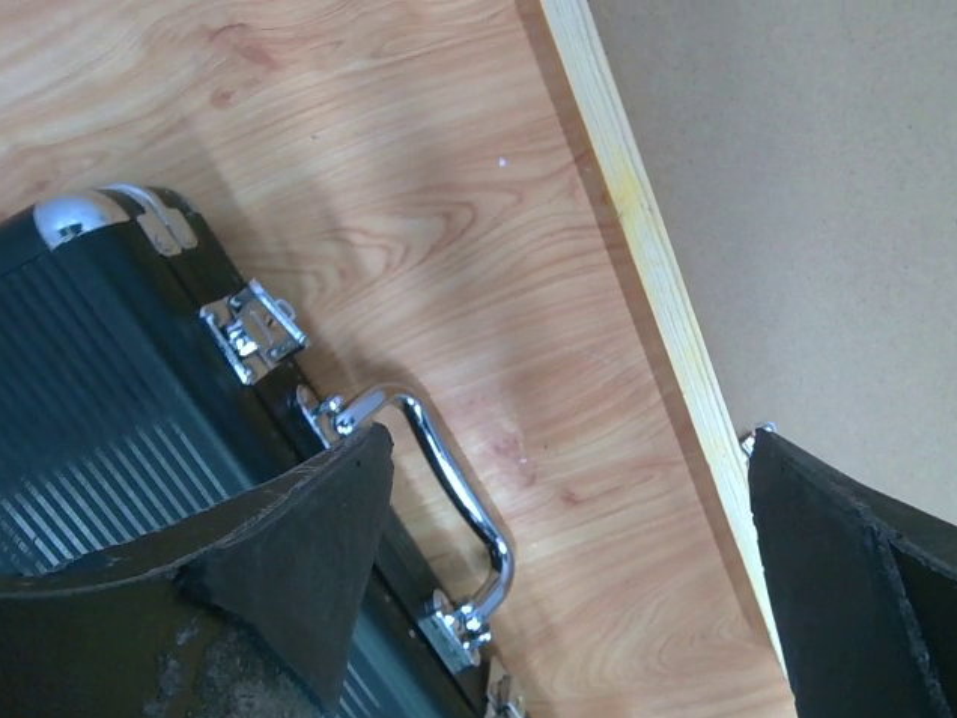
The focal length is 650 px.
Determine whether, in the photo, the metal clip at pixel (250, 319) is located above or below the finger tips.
above
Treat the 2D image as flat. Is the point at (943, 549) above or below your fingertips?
below
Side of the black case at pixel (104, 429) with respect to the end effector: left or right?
left
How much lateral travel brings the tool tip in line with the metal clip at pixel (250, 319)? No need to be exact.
left: 0.10 m
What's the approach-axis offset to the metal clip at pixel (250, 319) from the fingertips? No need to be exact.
0.06 m
